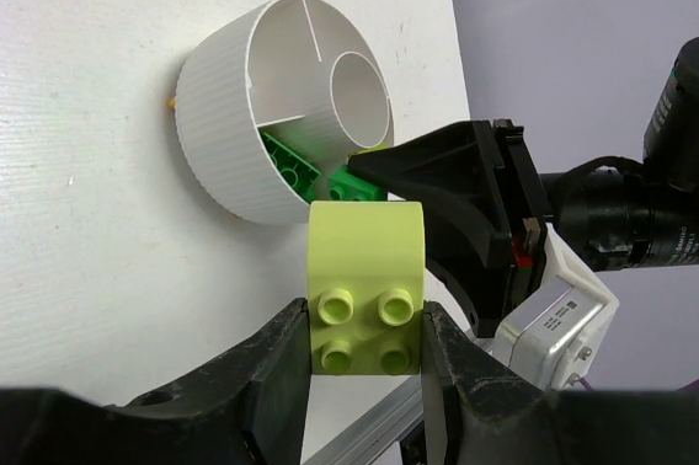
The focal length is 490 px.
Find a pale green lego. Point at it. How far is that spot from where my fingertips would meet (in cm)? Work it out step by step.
Where the fingertips would meet: at (367, 312), depth: about 14.9 cm
Pale green lego: at (366, 288), depth: about 13.1 cm
Ahead = object depth - fingertip depth = 13.1 - 14.9 = -1.8 cm
Right of the fingertips: about 0.0 cm
Down from the fingertips: about -0.9 cm
Total distance = sqrt(ahead^2 + right^2 + down^2) = sqrt((-1.8)^2 + 0.0^2 + (-0.9)^2) = 2.0 cm
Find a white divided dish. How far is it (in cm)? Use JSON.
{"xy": [228, 106], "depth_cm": 27.6}
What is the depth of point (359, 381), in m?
0.485
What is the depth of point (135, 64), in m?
0.312
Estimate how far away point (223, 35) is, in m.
0.295
